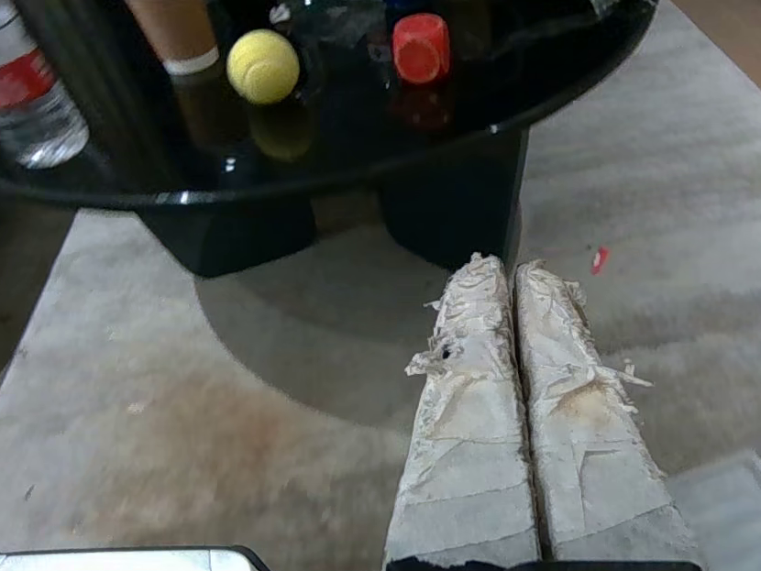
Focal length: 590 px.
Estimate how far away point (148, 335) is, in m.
0.985
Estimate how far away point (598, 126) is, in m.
1.271
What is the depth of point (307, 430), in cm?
84.0
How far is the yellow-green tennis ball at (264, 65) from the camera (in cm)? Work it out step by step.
True size ≈ 6.7 cm
Edge pixels: (238, 92), (288, 42)
Size in pixels = sqrt((288 - 238)^2 + (92 - 42)^2) = 71 px
Depth = focal length * true size / size in pixels = 590 * 6.7 / 71 = 55.7 cm
